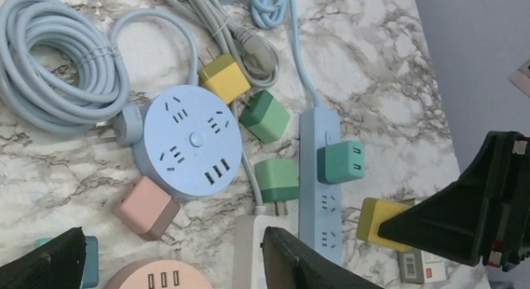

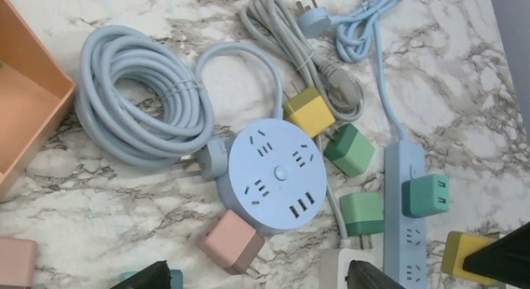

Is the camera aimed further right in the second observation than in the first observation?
No
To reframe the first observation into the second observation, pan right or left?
Left
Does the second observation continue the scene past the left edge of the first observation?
Yes
